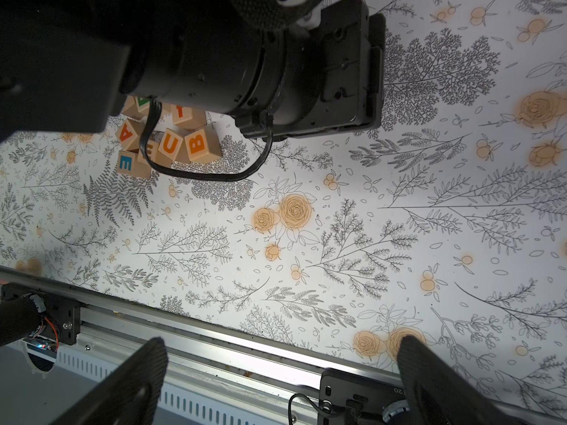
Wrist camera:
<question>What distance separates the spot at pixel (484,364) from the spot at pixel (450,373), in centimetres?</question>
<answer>Roughly 23.0 cm.</answer>
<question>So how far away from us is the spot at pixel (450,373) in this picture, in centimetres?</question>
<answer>I'd estimate 7.5 cm.</answer>
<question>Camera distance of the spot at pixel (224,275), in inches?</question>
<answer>Around 12.2 in.</answer>
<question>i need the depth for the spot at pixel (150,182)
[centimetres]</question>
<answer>About 34.0 cm.</answer>
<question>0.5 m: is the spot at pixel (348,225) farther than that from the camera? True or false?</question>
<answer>False</answer>
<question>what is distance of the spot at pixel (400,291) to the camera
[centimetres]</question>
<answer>It's roughly 25.2 cm from the lens.</answer>
